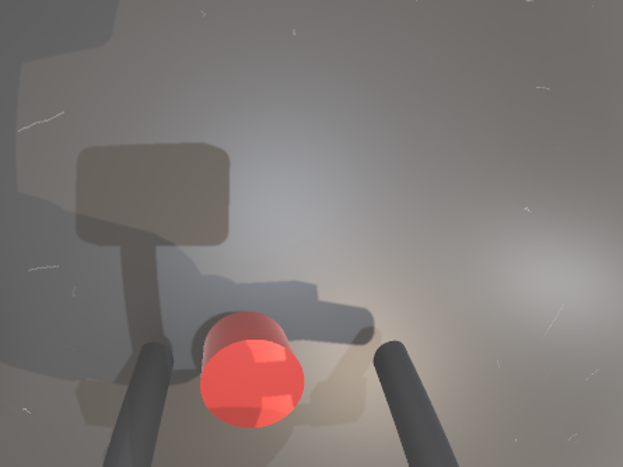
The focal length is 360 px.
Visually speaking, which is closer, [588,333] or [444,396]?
[444,396]

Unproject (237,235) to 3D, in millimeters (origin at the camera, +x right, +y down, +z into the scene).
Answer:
(-30, 1, 142)

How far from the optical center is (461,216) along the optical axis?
0.552 feet

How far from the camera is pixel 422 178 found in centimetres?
16.1

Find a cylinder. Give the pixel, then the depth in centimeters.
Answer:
(249, 371), 11.4 centimeters

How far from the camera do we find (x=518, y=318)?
7.33 inches

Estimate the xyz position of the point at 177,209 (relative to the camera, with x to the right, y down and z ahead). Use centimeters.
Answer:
(-5.3, -1.0, 13.5)

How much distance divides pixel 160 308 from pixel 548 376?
0.253m

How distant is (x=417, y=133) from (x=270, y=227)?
8.2 centimetres

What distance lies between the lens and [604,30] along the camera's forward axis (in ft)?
0.673

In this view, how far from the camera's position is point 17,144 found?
4.45 inches

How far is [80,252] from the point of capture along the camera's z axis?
12.5cm

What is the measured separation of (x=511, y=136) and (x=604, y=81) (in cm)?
14.6

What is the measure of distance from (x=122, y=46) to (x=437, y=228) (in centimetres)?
16.6

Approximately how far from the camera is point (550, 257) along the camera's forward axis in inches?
7.49

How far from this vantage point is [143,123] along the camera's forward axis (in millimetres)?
128
